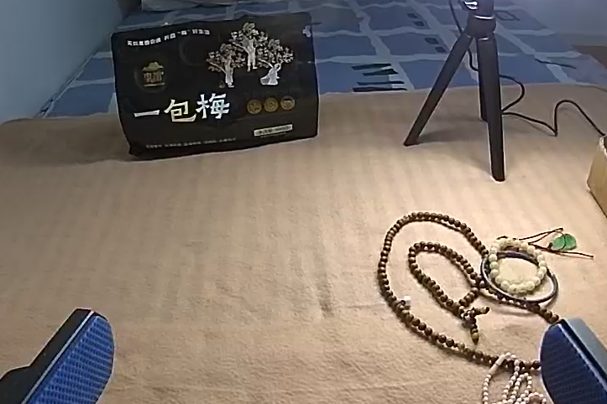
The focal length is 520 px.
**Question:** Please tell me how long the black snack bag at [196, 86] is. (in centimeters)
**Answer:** Around 23.3 centimeters long.

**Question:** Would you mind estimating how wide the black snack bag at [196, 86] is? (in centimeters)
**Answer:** That'd be about 15.1 centimeters.

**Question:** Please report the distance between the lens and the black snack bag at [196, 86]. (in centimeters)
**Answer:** Approximately 57.8 centimeters.

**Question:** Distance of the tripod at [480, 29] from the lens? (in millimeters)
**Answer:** 527 millimeters.

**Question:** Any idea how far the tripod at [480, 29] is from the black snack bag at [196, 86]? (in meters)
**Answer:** Roughly 0.325 meters in a straight line.

